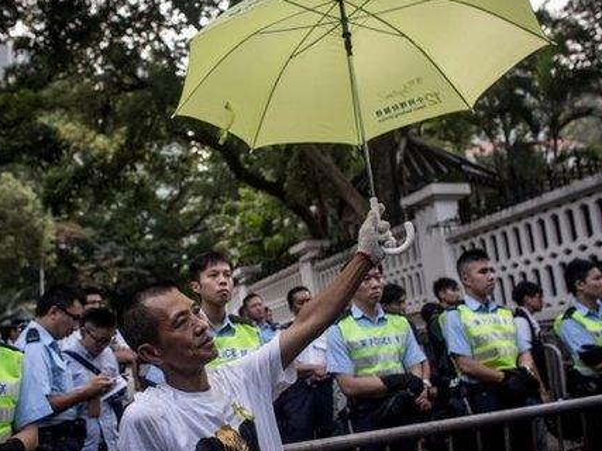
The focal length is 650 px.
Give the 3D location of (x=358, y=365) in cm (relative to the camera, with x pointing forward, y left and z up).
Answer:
(475, -42, -102)

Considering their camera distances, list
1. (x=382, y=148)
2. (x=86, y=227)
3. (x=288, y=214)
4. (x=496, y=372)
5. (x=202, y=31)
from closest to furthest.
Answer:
(x=202, y=31) < (x=496, y=372) < (x=382, y=148) < (x=288, y=214) < (x=86, y=227)

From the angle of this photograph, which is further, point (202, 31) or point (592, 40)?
point (592, 40)

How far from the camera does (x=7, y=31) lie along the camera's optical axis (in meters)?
9.75

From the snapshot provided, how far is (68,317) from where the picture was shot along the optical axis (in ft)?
16.8

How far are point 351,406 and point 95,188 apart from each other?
443 inches

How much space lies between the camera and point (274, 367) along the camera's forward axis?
251 cm

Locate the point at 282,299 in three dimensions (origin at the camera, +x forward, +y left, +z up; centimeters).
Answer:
(1441, 41, -165)

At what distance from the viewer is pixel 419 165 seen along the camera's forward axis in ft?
50.2

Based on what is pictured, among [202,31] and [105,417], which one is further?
[105,417]

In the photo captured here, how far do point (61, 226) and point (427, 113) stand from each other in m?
32.2

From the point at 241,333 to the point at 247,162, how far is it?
1123 centimetres

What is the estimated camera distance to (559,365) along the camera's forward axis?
6130mm

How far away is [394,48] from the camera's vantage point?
10.3 ft

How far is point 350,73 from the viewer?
2.91m

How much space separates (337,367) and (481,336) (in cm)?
108

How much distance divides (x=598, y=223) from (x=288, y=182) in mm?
8973

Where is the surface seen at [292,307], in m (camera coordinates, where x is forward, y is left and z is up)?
(7.88, 0.11, -1.00)

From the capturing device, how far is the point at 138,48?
39.3ft

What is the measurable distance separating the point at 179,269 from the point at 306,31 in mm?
28018

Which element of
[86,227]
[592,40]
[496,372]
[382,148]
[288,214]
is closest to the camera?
[496,372]

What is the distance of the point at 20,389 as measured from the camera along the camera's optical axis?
11.0ft

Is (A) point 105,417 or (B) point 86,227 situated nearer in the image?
(A) point 105,417
